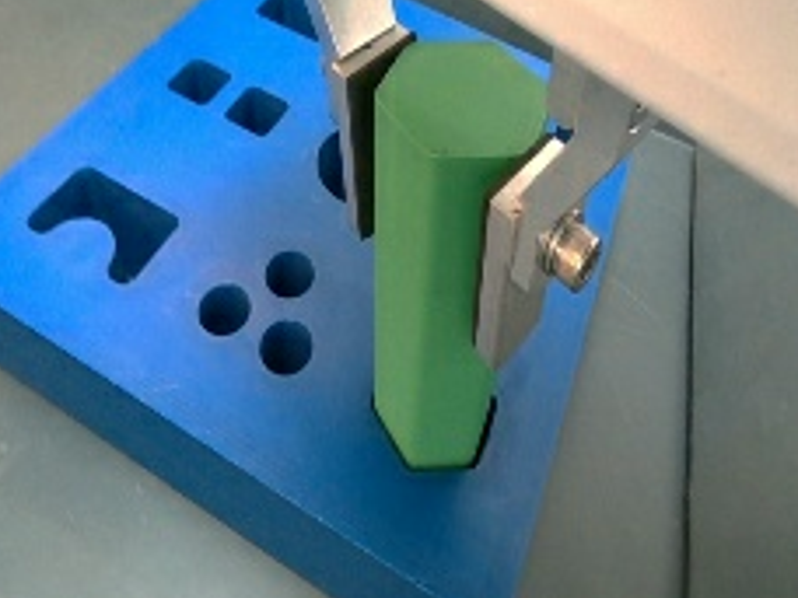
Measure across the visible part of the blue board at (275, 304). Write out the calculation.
Physical size ~ 23.5 cm
Edge pixels: (89, 103), (519, 567)
Size in the image = sqrt((519 - 89)**2 + (567 - 103)**2) = 633 px
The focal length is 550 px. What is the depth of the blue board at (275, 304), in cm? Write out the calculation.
Depth = focal length * physical size / size in the image = 550 * 23.5 / 633 = 20.4 cm
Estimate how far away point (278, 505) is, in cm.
17.6
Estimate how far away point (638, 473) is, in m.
0.248
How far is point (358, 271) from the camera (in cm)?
21.5
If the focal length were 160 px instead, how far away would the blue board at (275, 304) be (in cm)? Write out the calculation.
Depth = focal length * physical size / size in the image = 160 * 23.5 / 633 = 5.9 cm
